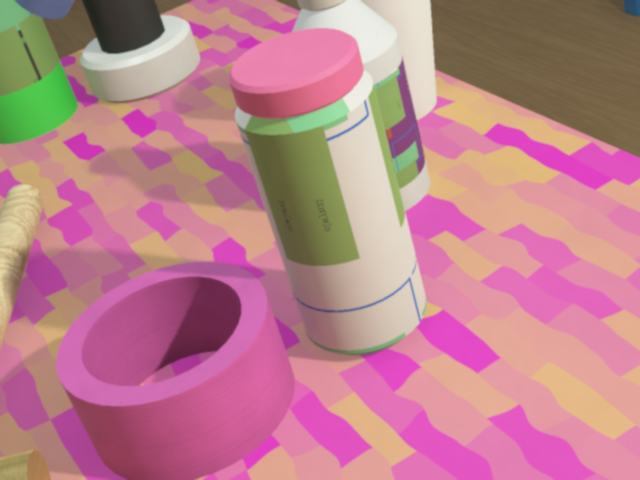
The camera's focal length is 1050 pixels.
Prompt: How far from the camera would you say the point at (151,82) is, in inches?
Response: 31.8 inches

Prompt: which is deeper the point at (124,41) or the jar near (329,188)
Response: the point at (124,41)

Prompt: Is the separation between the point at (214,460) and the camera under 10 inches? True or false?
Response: false

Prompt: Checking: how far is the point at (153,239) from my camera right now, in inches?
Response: 25.2 inches

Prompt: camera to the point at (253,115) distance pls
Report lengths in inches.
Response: 17.1 inches

